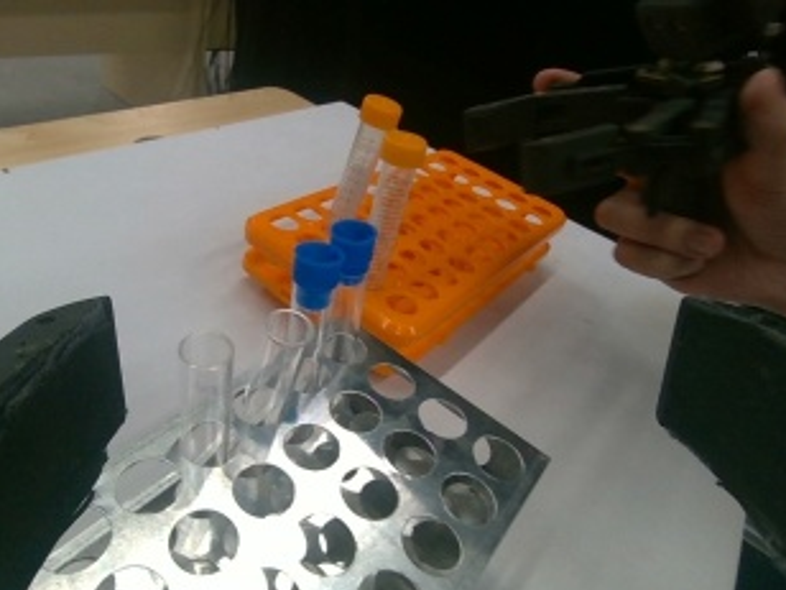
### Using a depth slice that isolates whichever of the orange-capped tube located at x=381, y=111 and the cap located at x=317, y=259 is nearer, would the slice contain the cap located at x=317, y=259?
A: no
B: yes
B

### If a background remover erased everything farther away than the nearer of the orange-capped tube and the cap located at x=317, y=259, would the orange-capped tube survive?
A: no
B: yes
A

